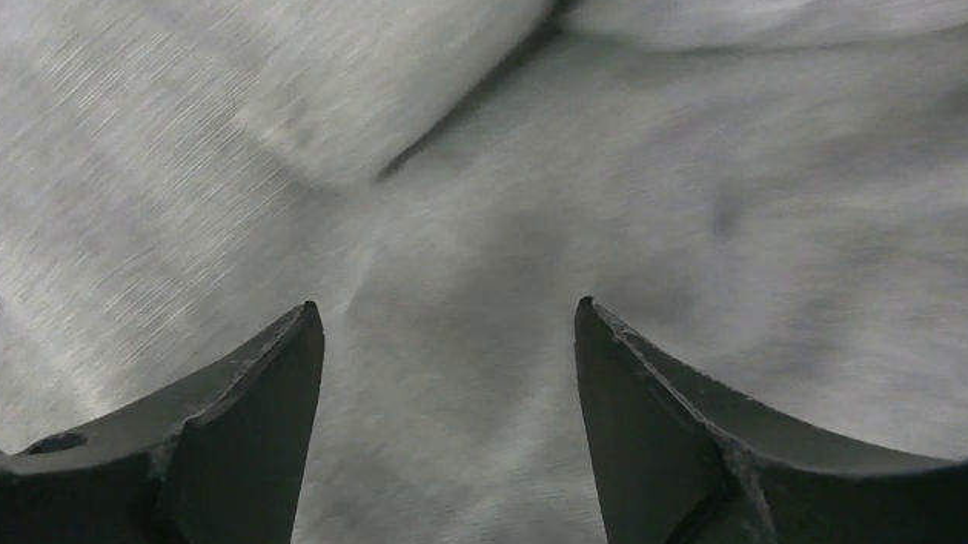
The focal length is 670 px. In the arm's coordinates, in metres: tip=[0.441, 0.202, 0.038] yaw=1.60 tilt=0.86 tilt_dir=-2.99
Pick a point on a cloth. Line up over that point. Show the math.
Cloth: at (283, 88)
Spot straight below the gripper: (462, 303)
Error right in the image ≈ -0.046 m
Error up in the image ≈ 0.056 m
Image right, in the arm's axes = (cos(yaw), sin(yaw)) = (cos(1.60), sin(1.60)) = (-0.029, 1.000)
Image up, in the arm's axes = (-sin(yaw), cos(yaw)) = (-1.000, -0.029)
Move = error right × image right + error up × image up = -0.046 × (-0.029, 1.000) + 0.056 × (-1.000, -0.029) = (-0.055, -0.048) m
New position = tip + move = (0.441, 0.202) + (-0.055, -0.048) = (0.386, 0.154) m
Distance to move = √((-0.055)² + (-0.048)²) = 0.073 m
Lined up to begin with (within 0.02 m)? 0.073 ≥ 0.02, so no
